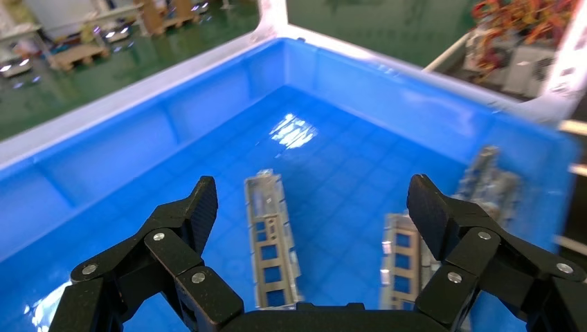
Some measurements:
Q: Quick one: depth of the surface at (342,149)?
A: The surface at (342,149) appears at a camera distance of 36.6 centimetres.
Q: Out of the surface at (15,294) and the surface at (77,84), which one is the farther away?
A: Of the pair the surface at (15,294) and the surface at (77,84), the one farther out is the surface at (77,84).
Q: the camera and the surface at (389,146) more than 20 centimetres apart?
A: Yes
